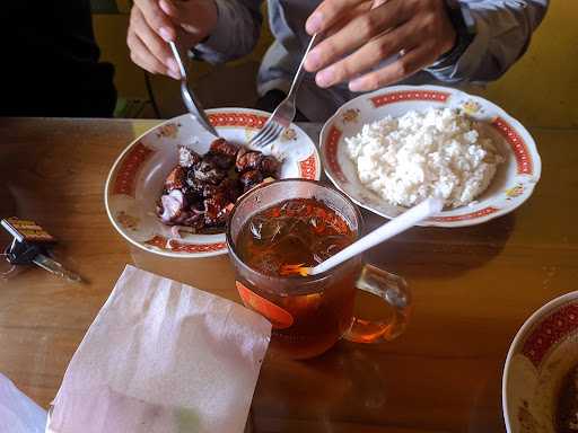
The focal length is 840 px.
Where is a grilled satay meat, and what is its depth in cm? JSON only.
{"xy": [211, 184], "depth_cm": 75.3}
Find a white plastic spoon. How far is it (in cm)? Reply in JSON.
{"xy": [377, 236], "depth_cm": 51.4}
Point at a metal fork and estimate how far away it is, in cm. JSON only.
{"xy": [282, 109], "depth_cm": 79.8}
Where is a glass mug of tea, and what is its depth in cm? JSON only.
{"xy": [308, 242], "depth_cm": 59.6}
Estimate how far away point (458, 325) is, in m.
0.643
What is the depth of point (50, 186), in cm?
78.2
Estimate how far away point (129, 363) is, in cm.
53.2
